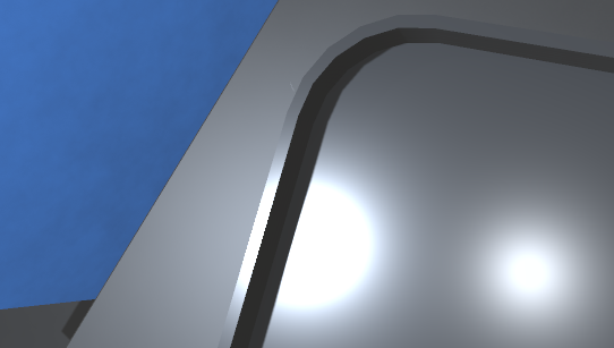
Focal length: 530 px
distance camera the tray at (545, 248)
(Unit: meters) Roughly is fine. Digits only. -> 0.18
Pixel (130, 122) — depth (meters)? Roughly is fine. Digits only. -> 0.71
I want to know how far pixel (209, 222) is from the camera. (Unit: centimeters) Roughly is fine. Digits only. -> 24
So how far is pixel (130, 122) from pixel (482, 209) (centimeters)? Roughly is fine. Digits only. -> 60
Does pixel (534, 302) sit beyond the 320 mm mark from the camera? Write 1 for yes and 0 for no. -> 0
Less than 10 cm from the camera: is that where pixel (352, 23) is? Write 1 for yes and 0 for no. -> 0
